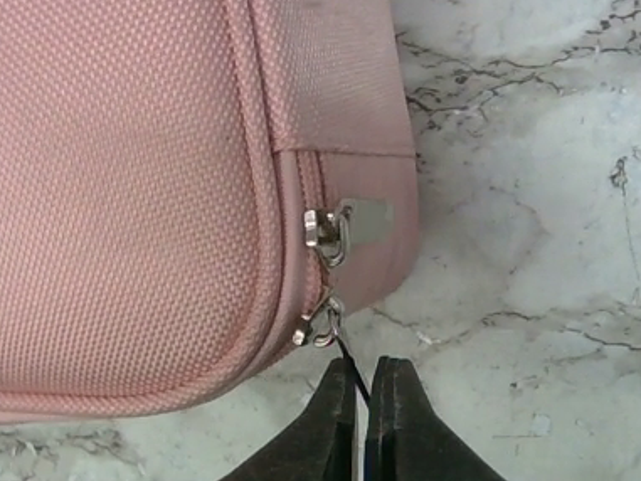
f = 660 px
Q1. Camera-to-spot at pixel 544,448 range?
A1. That's 208 millimeters.

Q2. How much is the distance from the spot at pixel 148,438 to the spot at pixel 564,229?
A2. 179 millimeters

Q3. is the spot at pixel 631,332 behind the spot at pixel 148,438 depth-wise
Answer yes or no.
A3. No.

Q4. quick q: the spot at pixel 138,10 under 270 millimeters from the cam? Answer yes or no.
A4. Yes.

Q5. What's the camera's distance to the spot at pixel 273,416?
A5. Approximately 246 millimeters.

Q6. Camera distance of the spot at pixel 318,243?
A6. 129 millimeters from the camera.

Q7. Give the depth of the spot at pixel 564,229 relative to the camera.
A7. Roughly 199 millimeters.

